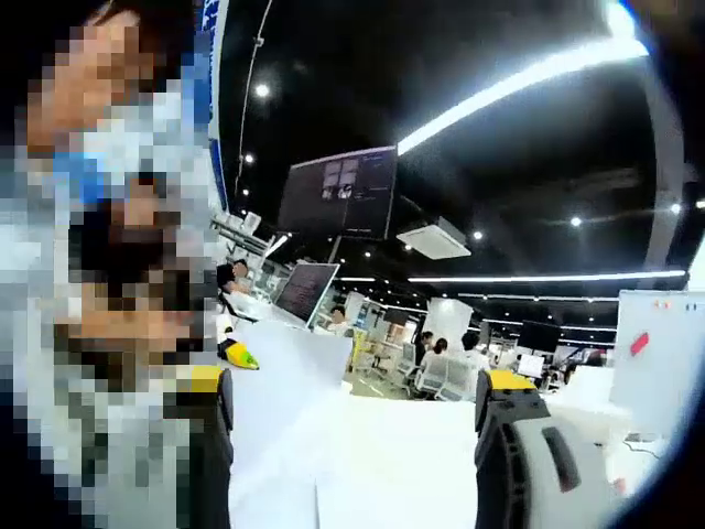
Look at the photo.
Q: distance between the point at x=360, y=272 and the point at x=445, y=100? Report lengths in m.
Approximately 4.29 m.

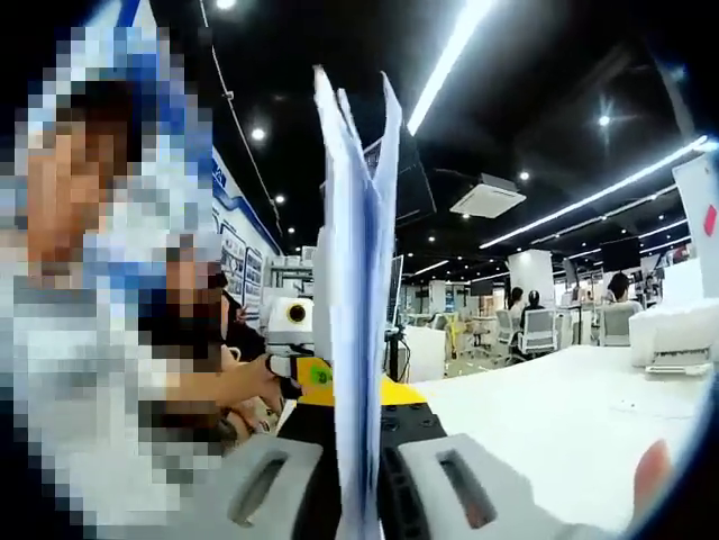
Q: distance between the point at x=244, y=242 and the point at x=253, y=176? Report lengths in m.
Approximately 1.02 m.

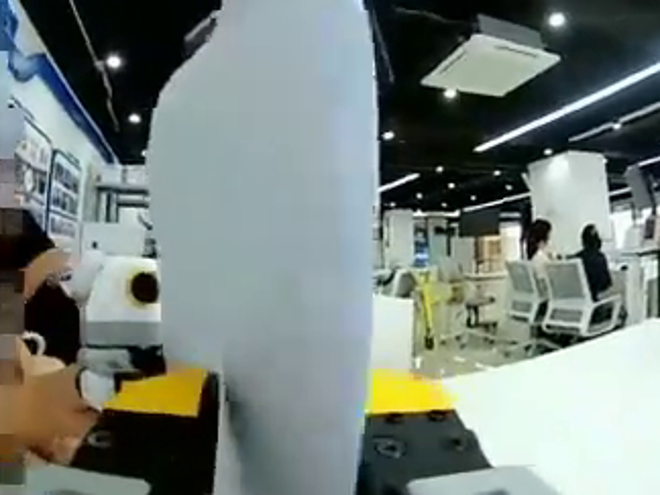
Q: distance between the point at x=137, y=60 and the point at x=626, y=56? Report lengths in m.
Approximately 4.84 m.

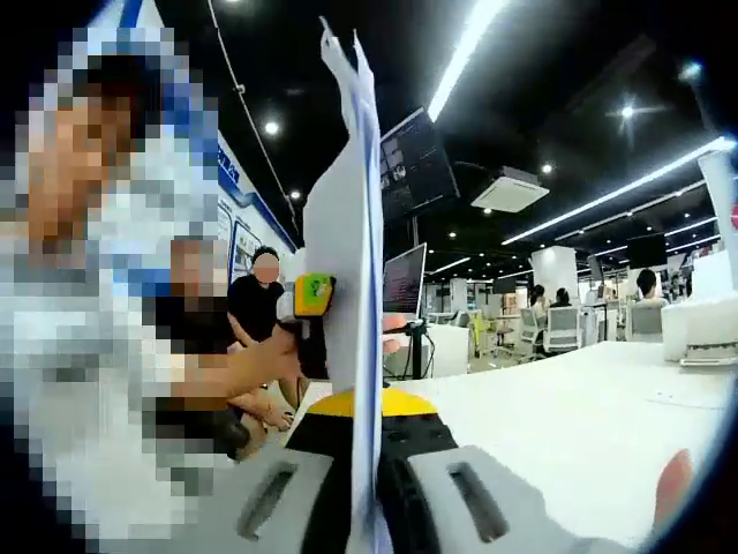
Q: distance between the point at x=236, y=239 and the point at x=472, y=416? Report lengths in m.
Approximately 2.90 m.

